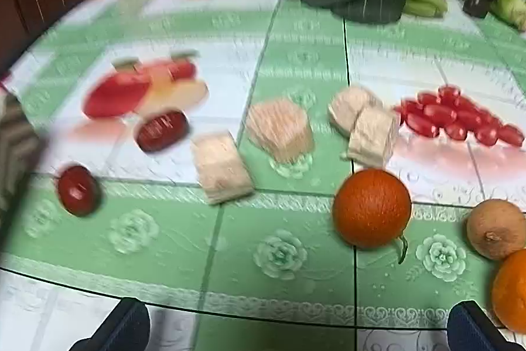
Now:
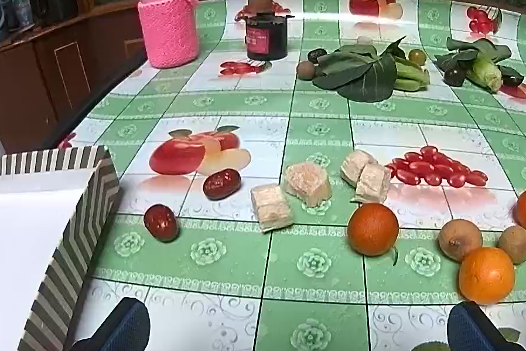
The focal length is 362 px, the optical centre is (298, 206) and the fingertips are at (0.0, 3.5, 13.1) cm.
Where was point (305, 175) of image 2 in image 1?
[276, 119]
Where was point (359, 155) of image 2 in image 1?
[356, 93]
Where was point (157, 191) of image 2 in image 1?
[85, 143]
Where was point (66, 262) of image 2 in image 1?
out of view
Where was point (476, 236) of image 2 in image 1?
[522, 230]
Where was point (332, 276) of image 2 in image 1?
[306, 278]
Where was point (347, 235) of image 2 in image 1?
[333, 212]
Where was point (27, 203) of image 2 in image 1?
out of view
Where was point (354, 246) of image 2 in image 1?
[342, 233]
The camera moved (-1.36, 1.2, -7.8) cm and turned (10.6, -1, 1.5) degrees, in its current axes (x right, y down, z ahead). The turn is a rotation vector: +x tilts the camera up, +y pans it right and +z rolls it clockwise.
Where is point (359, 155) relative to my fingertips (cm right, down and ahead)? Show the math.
Match in image 1: (356, 93)
Lens distortion: small
Corrected for the turn = (356, 93) rotated by (-10.6, 1, -1.5) degrees = (358, 162)
Shift in y = 162 - 155 = 7 px, too small to triangulate
Depth by eye ≈ 25.7 cm
Right of the camera ≈ 4.5 cm
Down from the camera ≈ -3.7 cm
From the fingertips = (right, down, depth) - fingertips = (4.5, -3.7, 25.7) - (0.0, 3.5, 13.1) = (4.5, -7.2, 12.6) cm
Between the fingers? no
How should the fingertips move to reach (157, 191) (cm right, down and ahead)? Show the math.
Match in image 1: (85, 143)
Lens distortion: too large to triangulate
Depth by eye ≈ 26.6 cm
Right of the camera ≈ -10.9 cm
Down from the camera ≈ -1.2 cm
From the fingertips = (right, down, depth) - fingertips = (-10.9, -1.2, 26.6) - (0.0, 3.5, 13.1) = (-10.9, -4.7, 13.5) cm
Between the fingers? no
